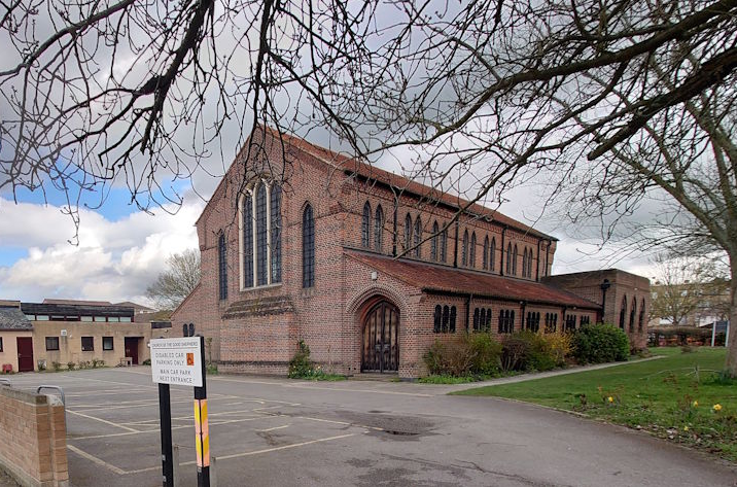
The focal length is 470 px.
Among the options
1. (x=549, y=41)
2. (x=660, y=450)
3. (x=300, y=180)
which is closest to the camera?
(x=549, y=41)

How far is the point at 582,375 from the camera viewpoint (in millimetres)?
19499

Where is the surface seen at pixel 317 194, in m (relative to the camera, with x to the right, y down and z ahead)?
(-2.43, -2.35, 22.55)

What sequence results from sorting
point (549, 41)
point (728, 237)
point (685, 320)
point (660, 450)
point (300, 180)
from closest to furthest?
point (549, 41) → point (660, 450) → point (728, 237) → point (300, 180) → point (685, 320)

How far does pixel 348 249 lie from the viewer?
2173 cm

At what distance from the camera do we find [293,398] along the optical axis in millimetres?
14796

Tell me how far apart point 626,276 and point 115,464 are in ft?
120

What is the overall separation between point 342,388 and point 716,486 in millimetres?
12951

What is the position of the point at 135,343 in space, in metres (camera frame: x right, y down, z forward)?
(-23.23, 9.96, 47.12)

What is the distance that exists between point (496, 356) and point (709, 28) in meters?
17.4

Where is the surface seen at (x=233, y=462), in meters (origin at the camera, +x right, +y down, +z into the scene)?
(-1.99, 3.23, 6.97)

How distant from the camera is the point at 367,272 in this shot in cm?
2048

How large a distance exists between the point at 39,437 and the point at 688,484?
789cm

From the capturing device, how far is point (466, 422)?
1002 cm

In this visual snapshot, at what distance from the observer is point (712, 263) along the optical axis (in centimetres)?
1622

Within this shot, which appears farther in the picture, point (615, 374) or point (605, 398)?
point (615, 374)

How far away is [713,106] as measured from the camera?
5.39m

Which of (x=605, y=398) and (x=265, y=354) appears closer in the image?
(x=605, y=398)

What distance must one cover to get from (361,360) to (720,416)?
15.0 meters

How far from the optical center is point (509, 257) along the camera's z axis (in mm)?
34000

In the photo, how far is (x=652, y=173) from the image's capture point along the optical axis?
17.3ft

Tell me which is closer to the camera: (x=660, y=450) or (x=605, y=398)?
(x=660, y=450)

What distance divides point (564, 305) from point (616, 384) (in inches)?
588
